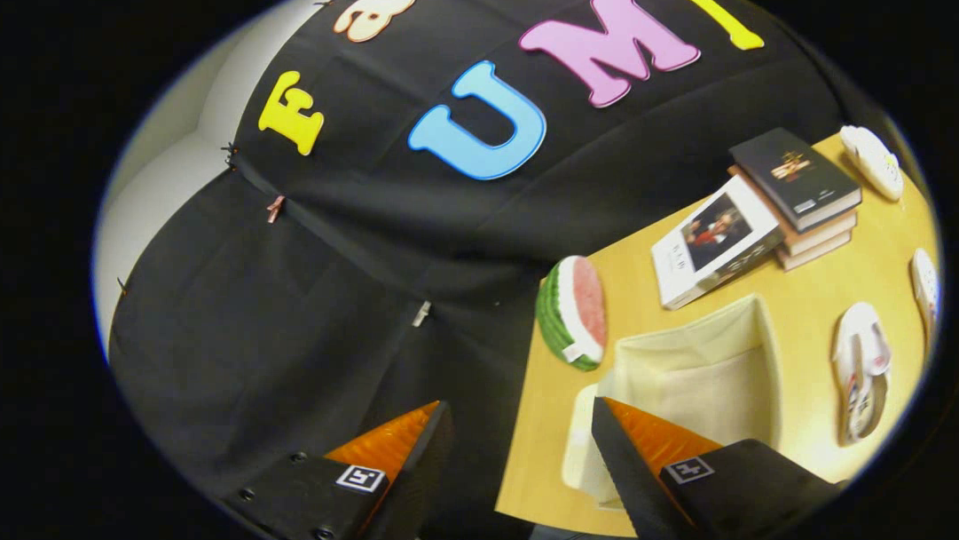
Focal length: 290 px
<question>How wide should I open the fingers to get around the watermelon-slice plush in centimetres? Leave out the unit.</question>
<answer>14.8</answer>
